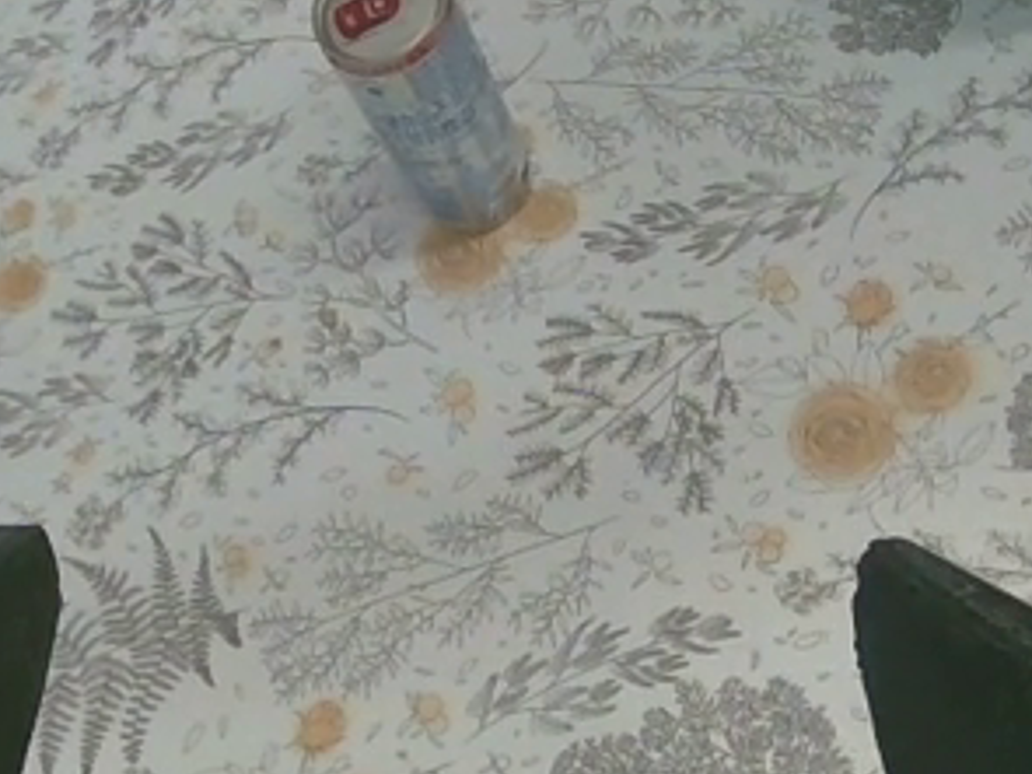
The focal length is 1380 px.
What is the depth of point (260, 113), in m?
0.661
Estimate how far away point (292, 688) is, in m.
0.555
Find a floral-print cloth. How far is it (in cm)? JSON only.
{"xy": [456, 730], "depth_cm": 53.1}
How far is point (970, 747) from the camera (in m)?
0.116
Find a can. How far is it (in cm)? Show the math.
Position in the image: (393, 29)
Opposite edges: (369, 118), (485, 60)
Apparent size = sqrt((485 - 369)**2 + (118 - 60)**2) = 130 px
Physical size ~ 4.9 cm
Distance = focal length * physical size / apparent size = 1380 * 4.9 / 130 = 52.0 cm
